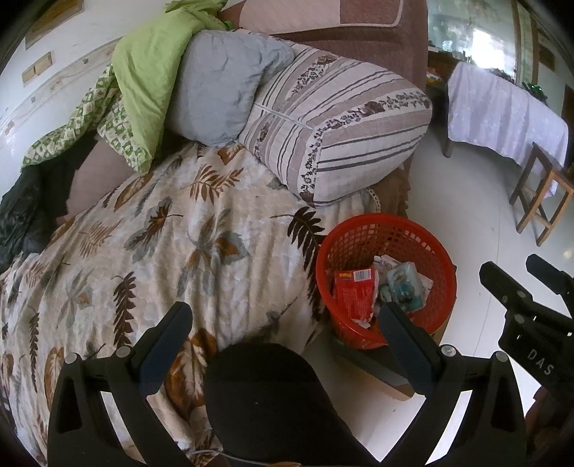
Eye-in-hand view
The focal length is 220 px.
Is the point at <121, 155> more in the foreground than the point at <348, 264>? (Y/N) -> N
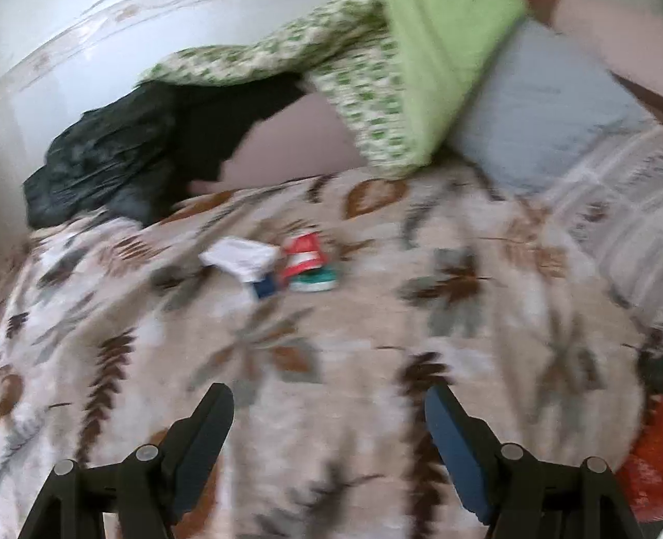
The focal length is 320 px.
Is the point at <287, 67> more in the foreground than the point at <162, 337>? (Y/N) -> N
